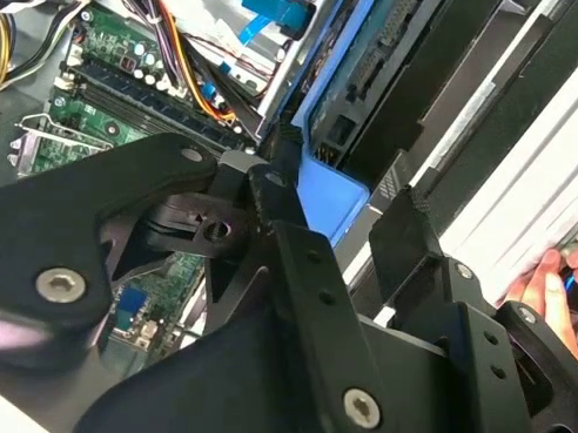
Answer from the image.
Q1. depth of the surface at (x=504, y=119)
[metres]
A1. I'd say 0.192 m.

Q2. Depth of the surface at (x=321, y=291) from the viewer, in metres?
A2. The camera is 0.079 m from the surface at (x=321, y=291).

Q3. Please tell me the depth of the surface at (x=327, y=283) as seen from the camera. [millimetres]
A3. It's 81 mm away.

